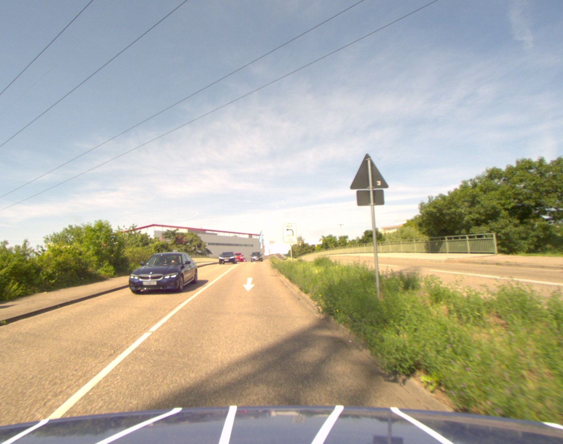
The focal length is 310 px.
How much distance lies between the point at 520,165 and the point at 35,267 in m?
28.3

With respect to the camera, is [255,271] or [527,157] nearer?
[255,271]

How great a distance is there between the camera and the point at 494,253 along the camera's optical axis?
783 inches

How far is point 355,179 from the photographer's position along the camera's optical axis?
674 centimetres

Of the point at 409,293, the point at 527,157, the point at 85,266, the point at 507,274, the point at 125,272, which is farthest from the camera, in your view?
the point at 527,157

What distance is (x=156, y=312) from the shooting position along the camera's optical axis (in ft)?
25.4

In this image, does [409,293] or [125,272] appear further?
[125,272]

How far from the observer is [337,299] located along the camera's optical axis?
616 cm

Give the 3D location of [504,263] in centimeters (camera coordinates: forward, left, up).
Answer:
(1506, -929, -188)

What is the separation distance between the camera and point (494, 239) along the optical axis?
71.6 feet

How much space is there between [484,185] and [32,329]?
26.0 m

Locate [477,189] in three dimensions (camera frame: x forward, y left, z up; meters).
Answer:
(22.70, -12.20, 1.91)

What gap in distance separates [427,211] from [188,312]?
20542mm

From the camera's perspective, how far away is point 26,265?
1117 centimetres

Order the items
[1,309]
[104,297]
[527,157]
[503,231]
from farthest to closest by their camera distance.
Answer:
[527,157] → [503,231] → [104,297] → [1,309]

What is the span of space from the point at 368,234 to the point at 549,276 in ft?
142

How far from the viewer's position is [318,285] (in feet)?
23.5

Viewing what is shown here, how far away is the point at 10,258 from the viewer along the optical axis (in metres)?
10.1

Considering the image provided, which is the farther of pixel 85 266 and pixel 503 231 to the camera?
pixel 503 231

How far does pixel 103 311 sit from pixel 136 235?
29.9 meters

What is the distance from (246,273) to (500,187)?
59.2 ft

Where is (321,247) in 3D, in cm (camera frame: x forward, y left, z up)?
(7851, -876, -655)

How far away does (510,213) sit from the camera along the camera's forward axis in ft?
76.9
